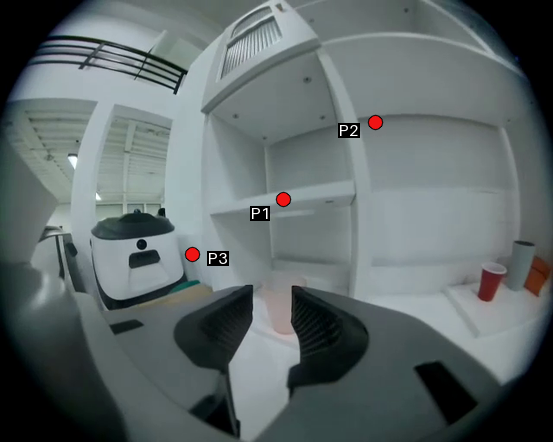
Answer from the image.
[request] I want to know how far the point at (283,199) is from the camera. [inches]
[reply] 6.3
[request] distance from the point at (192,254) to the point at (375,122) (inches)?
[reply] 46.3
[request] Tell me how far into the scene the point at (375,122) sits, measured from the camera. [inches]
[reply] 10.4
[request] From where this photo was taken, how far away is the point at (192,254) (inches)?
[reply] 32.9
